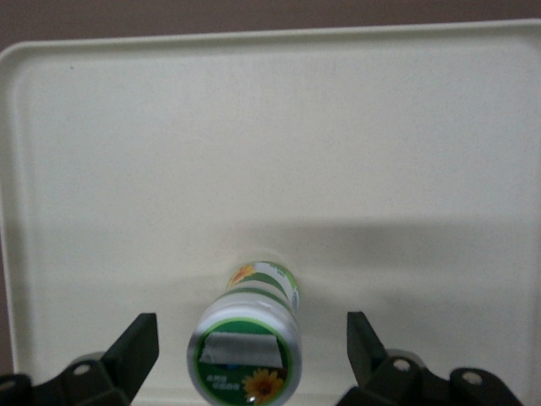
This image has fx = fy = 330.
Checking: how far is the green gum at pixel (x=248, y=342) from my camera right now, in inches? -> 5.7 in
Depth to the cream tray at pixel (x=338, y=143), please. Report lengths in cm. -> 21.9 cm
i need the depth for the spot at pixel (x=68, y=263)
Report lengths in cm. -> 24.0 cm
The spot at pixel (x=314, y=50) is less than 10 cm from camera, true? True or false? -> false
